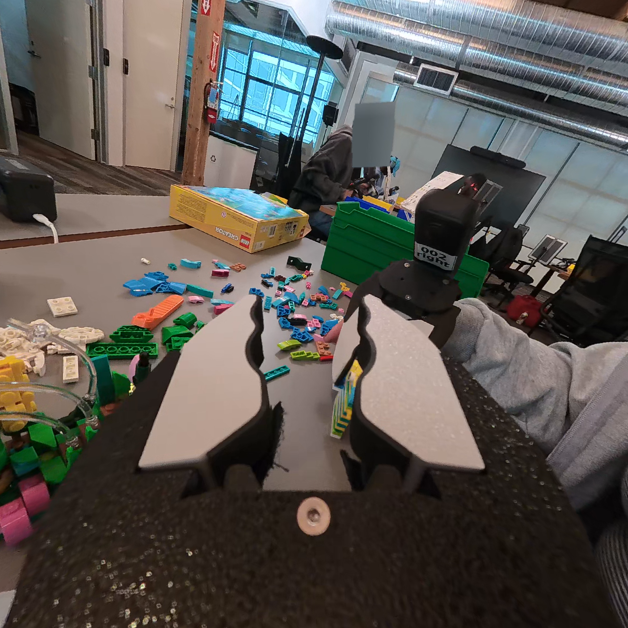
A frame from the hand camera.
> Range to point (x=74, y=170) in feet?
9.9 ft
> What's the depth to point (x=591, y=310) in feet?
7.0 ft
> Work out how far point (x=487, y=361) is from the camera's viewpoint. In feet, please.
1.0 ft
> I'd like the distance from the camera to point (x=162, y=54). In feet, please.
12.5 ft
> Do you think point (x=236, y=109) or point (x=508, y=21) is closer to the camera?
Point (x=508, y=21)
